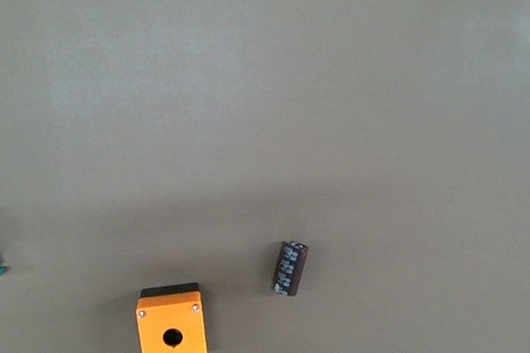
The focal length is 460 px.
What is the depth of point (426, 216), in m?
0.57
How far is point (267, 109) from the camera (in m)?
0.53
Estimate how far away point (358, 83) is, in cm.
53.2
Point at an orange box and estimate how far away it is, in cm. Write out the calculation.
Pixel: (169, 311)
Opposite edges: (139, 331), (203, 323)
Span in the image = sqrt((203 - 139)^2 + (331 - 323)^2) = 64 px
Real span ≈ 7.1 cm
Distance = focal length * real span / span in the image = 460 * 7.1 / 64 = 51.0 cm
